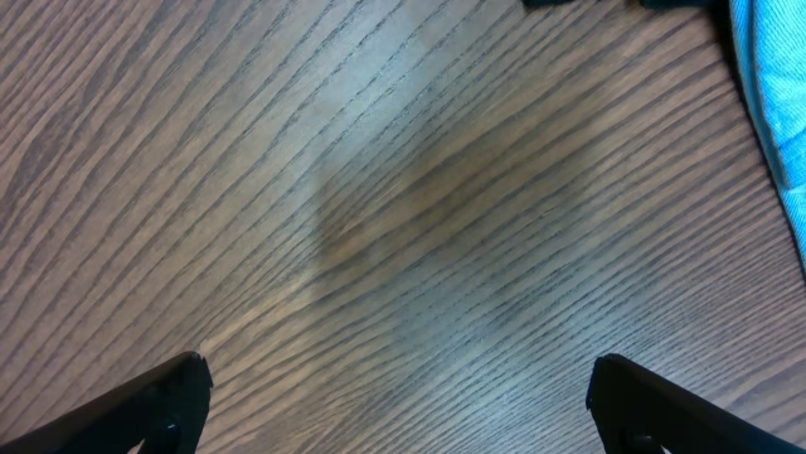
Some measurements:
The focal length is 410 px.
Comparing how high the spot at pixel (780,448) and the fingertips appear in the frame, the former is lower.
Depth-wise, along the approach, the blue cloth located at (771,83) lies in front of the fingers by 7.6 cm.
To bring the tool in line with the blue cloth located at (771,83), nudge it right.
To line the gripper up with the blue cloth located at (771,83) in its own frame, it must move 5.7 cm up.
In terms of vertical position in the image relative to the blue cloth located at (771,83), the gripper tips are further down.
